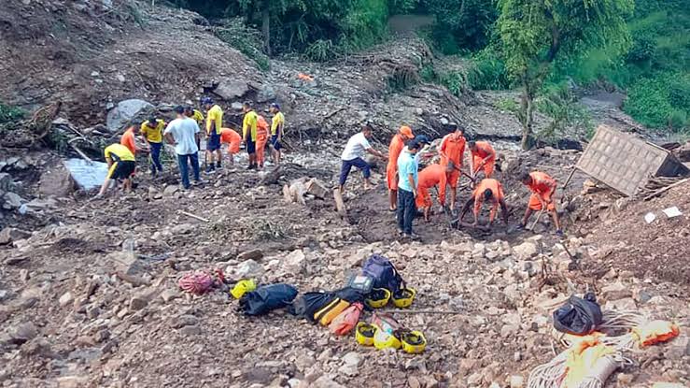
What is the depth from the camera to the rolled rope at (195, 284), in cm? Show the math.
Edge pixels: (178, 283), (213, 283)
True size across the view ≈ 31.4 cm
Size in pixels = 213 - 178 = 35 px
Focal length ≈ 700 px
Depth = focal length × true size / size in pixels = 700 × 31.4 / 35 = 628.0 cm
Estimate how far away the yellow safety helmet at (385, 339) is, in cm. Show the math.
Edge pixels: (373, 341), (400, 341)
True size across the view ≈ 20.9 cm
Size in pixels = 400 - 373 = 27 px
Depth = focal length × true size / size in pixels = 700 × 20.9 / 27 = 541.9 cm
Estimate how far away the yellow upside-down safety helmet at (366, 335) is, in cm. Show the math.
Edge pixels: (365, 321), (365, 346)
True size across the view ≈ 19.0 cm
Size in pixels = 346 - 321 = 25 px
Depth = focal length × true size / size in pixels = 700 × 19.0 / 25 = 532.0 cm
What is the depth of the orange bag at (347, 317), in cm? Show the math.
Edge pixels: (331, 332), (363, 306)
True size across the view ≈ 33.5 cm
Size in pixels = √((363 - 331)² + (332 - 306)²) = 41 px
Depth = focal length × true size / size in pixels = 700 × 33.5 / 41 = 572.0 cm
